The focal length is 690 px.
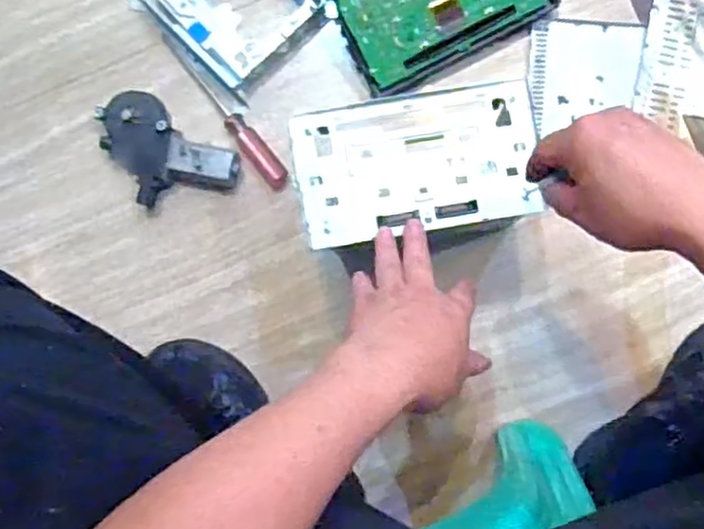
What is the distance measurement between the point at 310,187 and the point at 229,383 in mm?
237

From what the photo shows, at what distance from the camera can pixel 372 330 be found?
17.27 inches

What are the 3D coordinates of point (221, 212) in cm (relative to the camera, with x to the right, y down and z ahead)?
(-13.6, -5.6, 75.5)

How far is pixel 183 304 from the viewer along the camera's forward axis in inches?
29.51

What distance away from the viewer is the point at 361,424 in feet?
1.275

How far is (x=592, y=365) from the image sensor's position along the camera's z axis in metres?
0.702

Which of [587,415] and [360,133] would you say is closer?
[360,133]

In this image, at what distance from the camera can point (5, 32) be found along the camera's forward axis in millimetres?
796

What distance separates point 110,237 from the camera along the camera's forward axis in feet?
2.536

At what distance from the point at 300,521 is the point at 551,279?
17.22 inches

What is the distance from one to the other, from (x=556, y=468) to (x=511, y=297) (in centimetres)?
17.8

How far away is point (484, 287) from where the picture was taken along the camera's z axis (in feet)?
2.358

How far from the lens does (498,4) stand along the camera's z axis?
702 millimetres

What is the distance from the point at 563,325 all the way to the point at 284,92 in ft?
1.260

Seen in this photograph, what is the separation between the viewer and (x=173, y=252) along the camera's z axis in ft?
2.495

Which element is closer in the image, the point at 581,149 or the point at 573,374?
the point at 581,149

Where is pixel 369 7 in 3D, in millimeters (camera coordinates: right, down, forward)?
(19, -261, 701)

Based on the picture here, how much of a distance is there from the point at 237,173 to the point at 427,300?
342 millimetres

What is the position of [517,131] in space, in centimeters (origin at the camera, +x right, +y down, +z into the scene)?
(13.8, -11.1, 56.5)

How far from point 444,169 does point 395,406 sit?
0.232m

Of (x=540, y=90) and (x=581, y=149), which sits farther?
(x=540, y=90)

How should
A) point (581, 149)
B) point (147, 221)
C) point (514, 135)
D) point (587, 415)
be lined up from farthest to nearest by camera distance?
point (147, 221) → point (587, 415) → point (514, 135) → point (581, 149)

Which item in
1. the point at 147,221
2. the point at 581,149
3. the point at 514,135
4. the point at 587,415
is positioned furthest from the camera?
the point at 147,221
